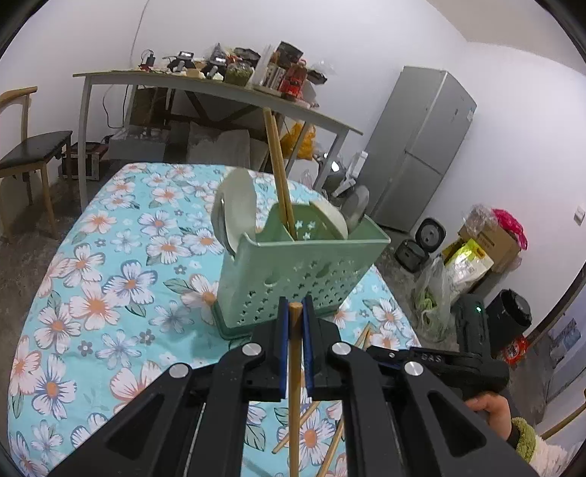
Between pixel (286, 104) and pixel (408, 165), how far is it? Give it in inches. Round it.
57 in
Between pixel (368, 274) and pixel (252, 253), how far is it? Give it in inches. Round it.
13 in
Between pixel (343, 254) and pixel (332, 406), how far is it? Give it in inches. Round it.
7 in
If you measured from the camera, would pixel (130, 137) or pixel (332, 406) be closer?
pixel (332, 406)
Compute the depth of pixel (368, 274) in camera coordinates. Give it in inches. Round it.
17 in
